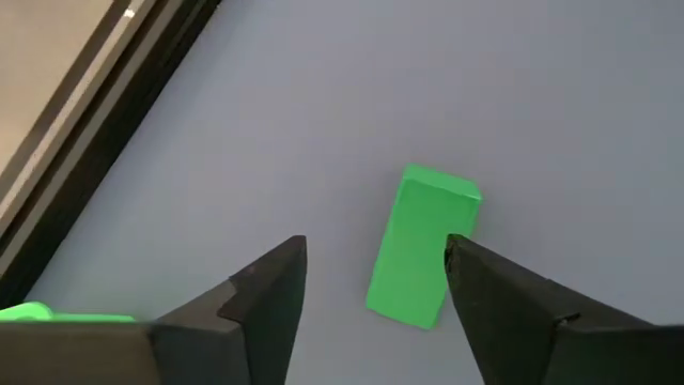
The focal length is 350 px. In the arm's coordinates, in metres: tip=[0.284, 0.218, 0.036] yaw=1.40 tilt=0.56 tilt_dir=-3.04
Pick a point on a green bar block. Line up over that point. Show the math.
Green bar block: pixel (422, 246)
Where the gripper would land: (381, 257)
Error right in the image ≈ 0.016 m
Error up in the image ≈ 0.004 m
Image right, in the arm's axes = (cos(yaw), sin(yaw)) = (cos(1.40), sin(1.40)) = (0.170, 0.985)
Image up, in the arm's axes = (-sin(yaw), cos(yaw)) = (-0.985, 0.170)
Move = error right × image right + error up × image up = 0.016 × (0.170, 0.985) + 0.004 × (-0.985, 0.170) = (-0.001, 0.016) m
Target = tip + move = (0.284, 0.218) + (-0.001, 0.016) = (0.283, 0.234) m
Distance to move = √((-0.001)² + 0.016²) = 0.016 m
Lined up before the move (within 0.02 m)? 0.016 < 0.02, so yes
